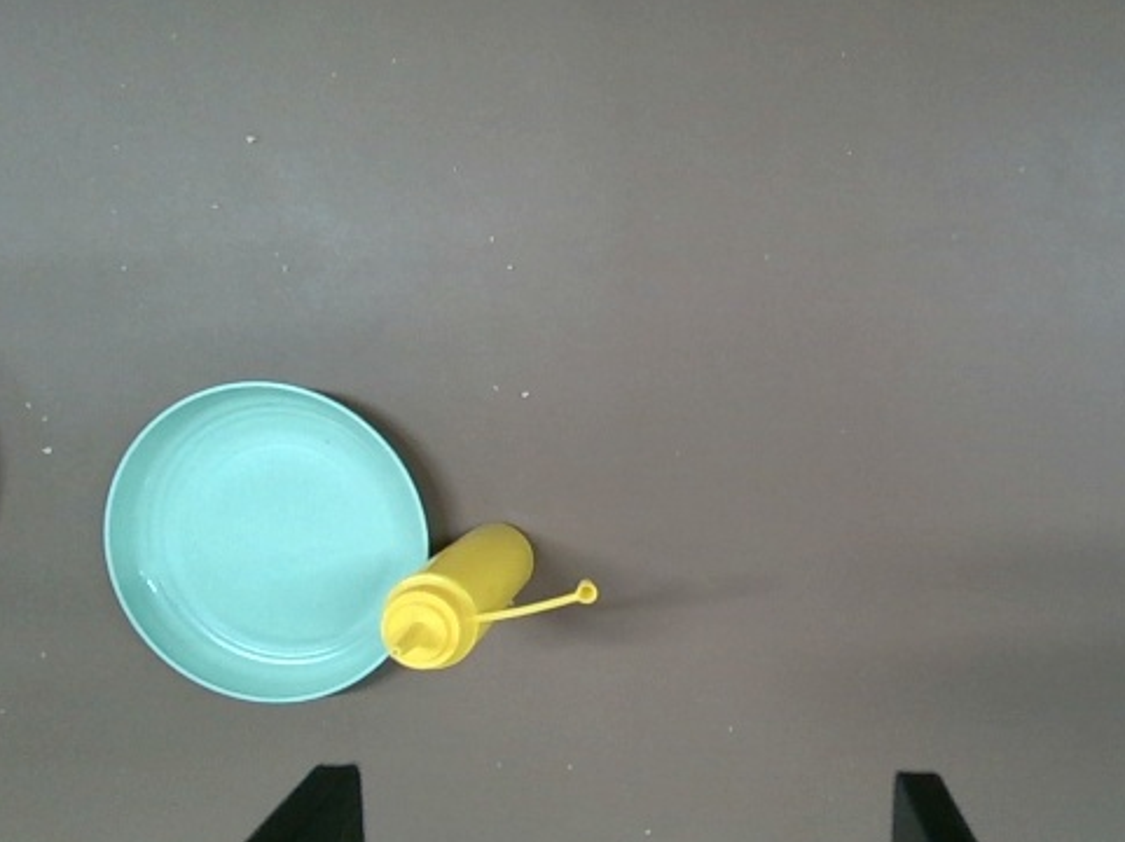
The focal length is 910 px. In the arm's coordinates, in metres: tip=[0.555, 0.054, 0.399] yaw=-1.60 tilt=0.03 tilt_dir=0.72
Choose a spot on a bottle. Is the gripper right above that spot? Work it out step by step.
Bottle: at (454, 599)
Spot straight below the gripper: (687, 500)
Gap right in the picture ≈ -0.107 m
Gap up in the picture ≈ -0.027 m
Picture right, in the arm's axes = (cos(yaw), sin(yaw)) = (cos(-1.60), sin(-1.60)) = (-0.029, -1.000)
Picture up, in the arm's axes = (-sin(yaw), cos(yaw)) = (1.000, -0.029)
Move = gap right × picture right + gap up × picture up = -0.107 × (-0.029, -1.000) + (-0.027) × (1.000, -0.029) = (-0.024, 0.108) m
Target = tip + move = (0.555, 0.054) + (-0.024, 0.108) = (0.531, 0.162) m
Length of the move = √((-0.024)² + 0.108²) = 0.111 m
Lined up (within 0.02 m)? 0.111 ≥ 0.02, so no
